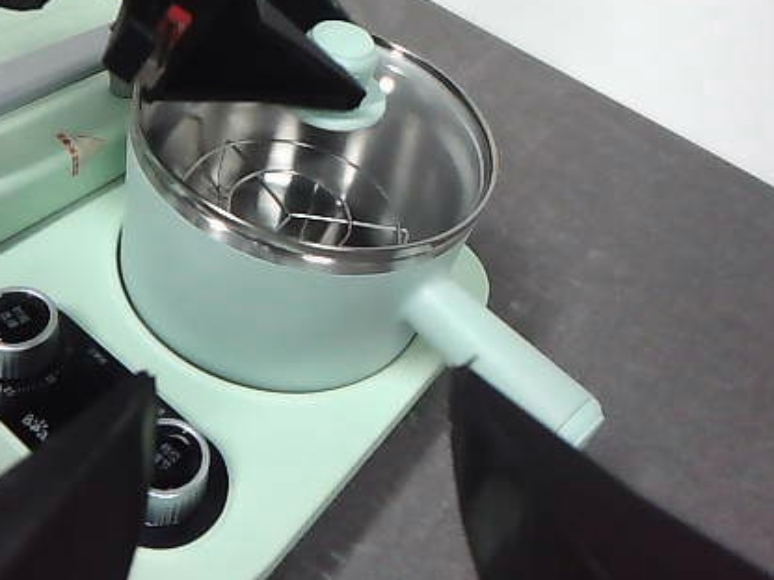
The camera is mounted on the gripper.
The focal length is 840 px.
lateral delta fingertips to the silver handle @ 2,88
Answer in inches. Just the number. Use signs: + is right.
-5.0

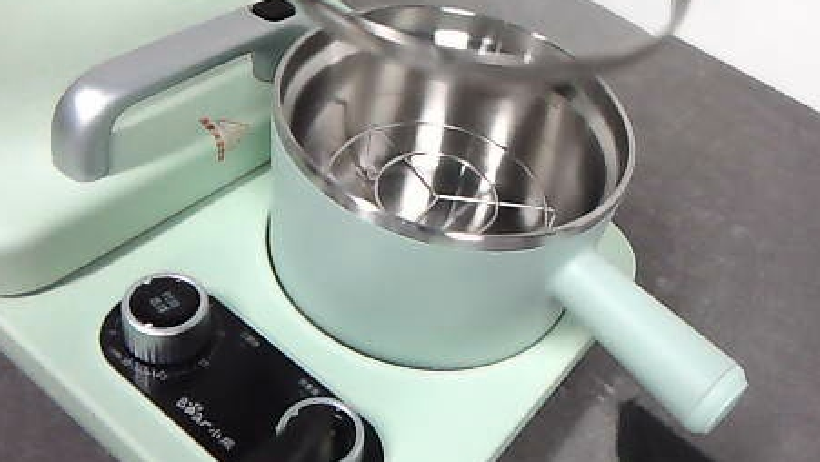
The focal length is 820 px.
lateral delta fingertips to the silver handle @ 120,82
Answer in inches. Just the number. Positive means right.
-5.7

